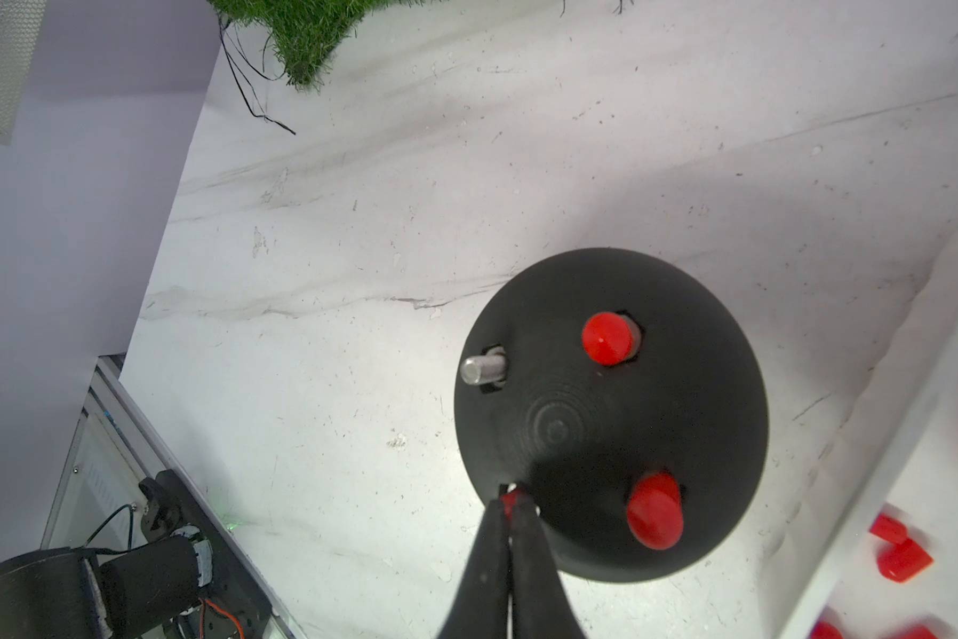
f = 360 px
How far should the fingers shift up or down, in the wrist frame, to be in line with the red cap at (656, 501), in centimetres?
Up by 1.5 centimeters
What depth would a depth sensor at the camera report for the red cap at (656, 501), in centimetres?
Around 8.2 centimeters
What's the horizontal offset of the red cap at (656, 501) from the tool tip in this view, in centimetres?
Right by 3.4 centimeters
